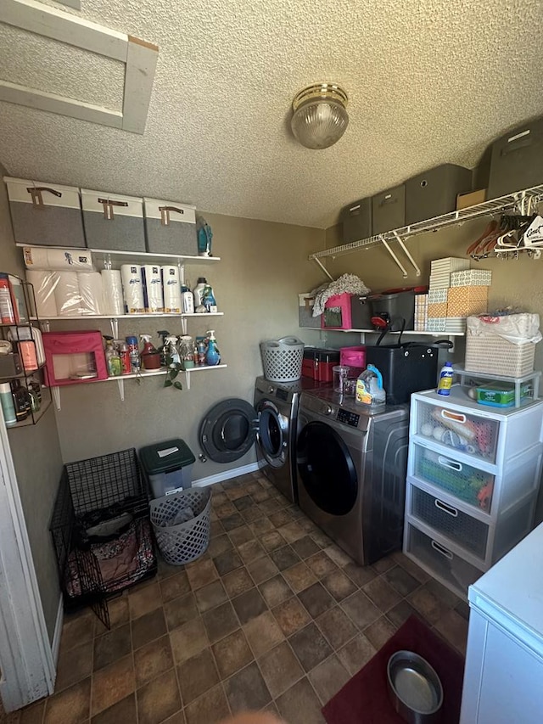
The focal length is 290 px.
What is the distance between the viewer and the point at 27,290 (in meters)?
1.59

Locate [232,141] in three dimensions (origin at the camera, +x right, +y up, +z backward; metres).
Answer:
(-0.19, 1.06, -1.38)

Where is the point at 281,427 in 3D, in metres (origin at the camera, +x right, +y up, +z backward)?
(0.08, -0.50, -2.21)

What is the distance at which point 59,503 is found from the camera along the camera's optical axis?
1698 mm

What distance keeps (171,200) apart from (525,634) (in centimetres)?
251

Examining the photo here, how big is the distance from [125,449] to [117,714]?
1.40 metres

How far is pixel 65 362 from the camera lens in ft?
6.12

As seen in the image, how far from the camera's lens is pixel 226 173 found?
5.51 ft

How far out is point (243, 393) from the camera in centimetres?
265

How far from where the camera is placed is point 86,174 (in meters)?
1.61

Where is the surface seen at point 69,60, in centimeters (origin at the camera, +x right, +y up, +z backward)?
(-65, 97, -93)

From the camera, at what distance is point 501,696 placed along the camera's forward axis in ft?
2.20

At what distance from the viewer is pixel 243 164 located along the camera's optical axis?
62.4 inches

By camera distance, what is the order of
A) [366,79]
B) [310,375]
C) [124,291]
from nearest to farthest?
[366,79] → [124,291] → [310,375]

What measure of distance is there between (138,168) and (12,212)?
27.7 inches

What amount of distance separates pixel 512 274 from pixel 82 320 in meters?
2.66

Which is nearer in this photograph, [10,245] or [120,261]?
[10,245]

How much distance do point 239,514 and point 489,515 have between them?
1.61 m

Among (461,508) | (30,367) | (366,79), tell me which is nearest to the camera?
(366,79)

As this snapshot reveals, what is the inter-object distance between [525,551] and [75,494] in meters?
2.49

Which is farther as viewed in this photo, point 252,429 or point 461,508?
point 252,429

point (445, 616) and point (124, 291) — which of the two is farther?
point (124, 291)

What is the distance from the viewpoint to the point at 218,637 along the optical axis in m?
1.40
